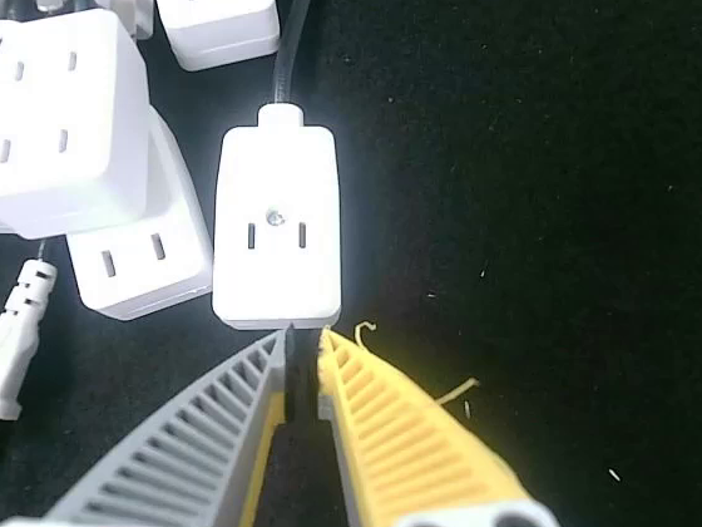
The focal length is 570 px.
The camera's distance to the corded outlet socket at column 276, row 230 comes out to 137 mm.
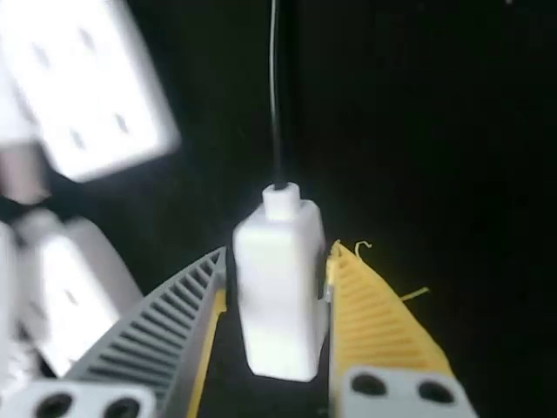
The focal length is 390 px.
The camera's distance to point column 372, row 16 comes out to 120 mm.
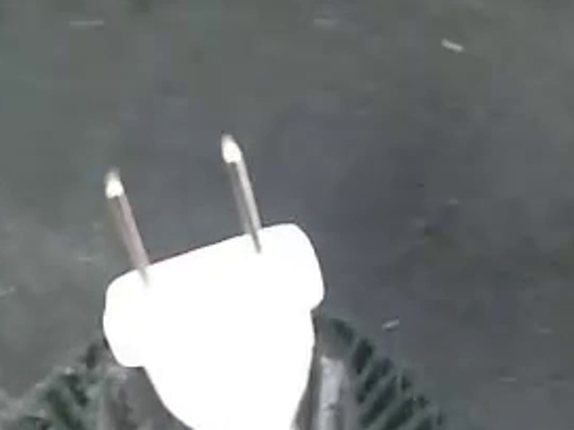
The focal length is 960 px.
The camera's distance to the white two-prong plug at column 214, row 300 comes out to 113 mm.
